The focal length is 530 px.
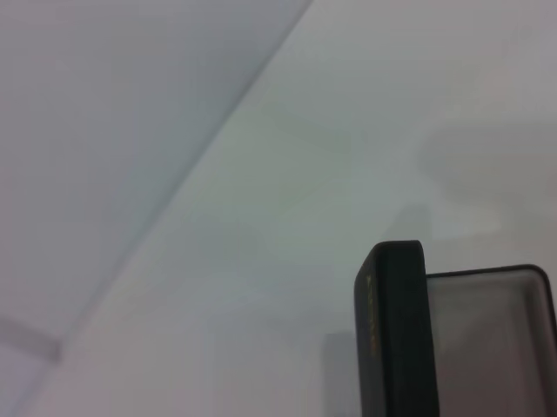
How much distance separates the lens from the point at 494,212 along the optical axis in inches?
13.48

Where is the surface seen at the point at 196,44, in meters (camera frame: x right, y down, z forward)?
(-0.057, -0.125, 0.401)

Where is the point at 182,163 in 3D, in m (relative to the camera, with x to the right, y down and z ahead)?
(-0.077, -0.040, 0.451)

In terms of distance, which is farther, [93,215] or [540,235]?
[93,215]

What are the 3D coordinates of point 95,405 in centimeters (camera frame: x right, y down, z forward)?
(-12.8, 14.1, 38.7)

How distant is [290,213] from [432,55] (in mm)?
168

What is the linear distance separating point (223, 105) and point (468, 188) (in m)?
0.212

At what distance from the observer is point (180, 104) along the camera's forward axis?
420mm

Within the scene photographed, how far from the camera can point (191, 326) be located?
1.273 feet

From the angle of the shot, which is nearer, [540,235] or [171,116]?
[540,235]

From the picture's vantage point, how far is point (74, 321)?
43.1cm

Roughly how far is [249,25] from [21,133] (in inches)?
7.71

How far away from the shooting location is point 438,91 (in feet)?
1.313

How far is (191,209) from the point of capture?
0.438 metres

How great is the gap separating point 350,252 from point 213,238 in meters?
0.112

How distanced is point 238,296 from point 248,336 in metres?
0.031

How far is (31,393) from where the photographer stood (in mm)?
413

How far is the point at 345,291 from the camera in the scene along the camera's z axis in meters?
0.355

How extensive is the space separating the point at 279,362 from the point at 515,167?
0.201 meters

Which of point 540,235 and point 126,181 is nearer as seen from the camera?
point 540,235

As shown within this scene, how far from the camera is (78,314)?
432mm
